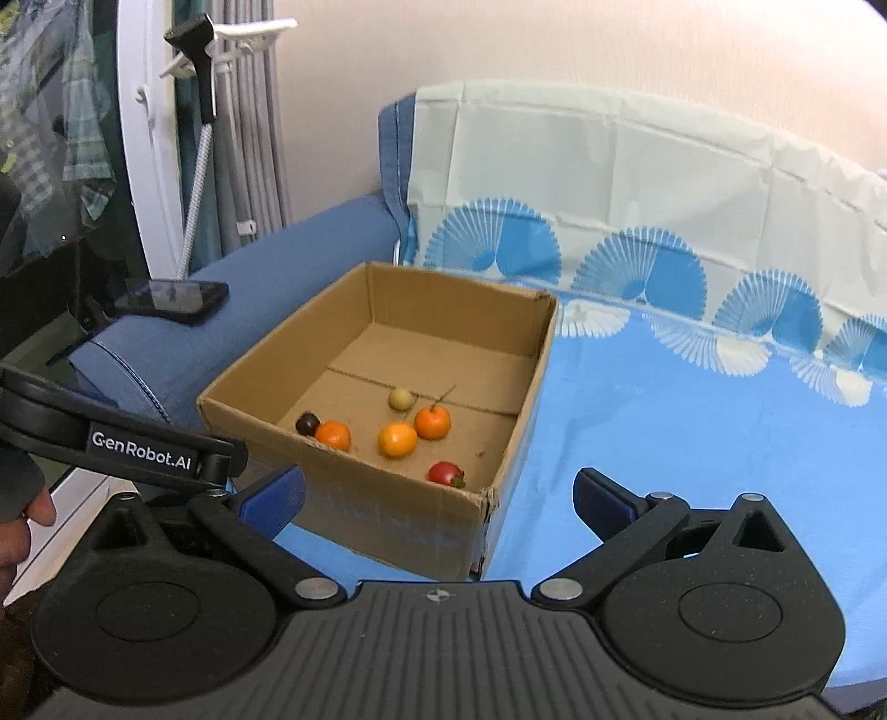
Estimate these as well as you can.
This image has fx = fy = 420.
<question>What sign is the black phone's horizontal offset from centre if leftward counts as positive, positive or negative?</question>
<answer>Positive.</answer>
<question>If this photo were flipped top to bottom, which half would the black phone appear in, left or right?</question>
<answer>Left.</answer>
